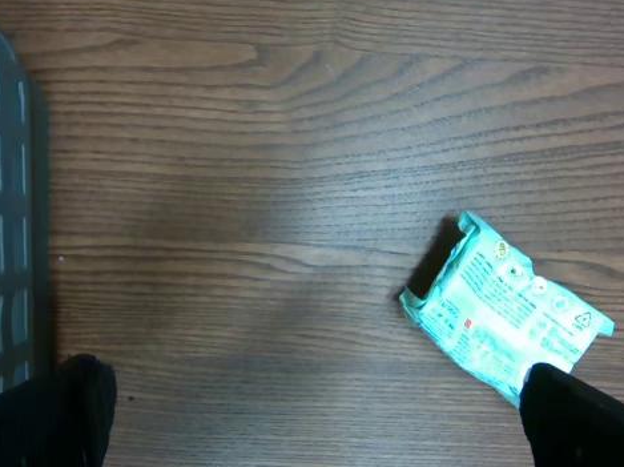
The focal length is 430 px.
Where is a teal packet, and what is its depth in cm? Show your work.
Position in the image: (500, 315)
Edge pixels: (464, 368), (536, 275)
Span in the image = √((536 − 464)² + (368 − 275)²) = 118 px
Real span ≈ 6.8 cm
Depth = focal length × real span ÷ span in the image = 430 × 6.8 ÷ 118 = 24.8 cm
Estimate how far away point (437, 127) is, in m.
0.27
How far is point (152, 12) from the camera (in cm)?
26.3
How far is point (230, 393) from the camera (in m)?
0.27
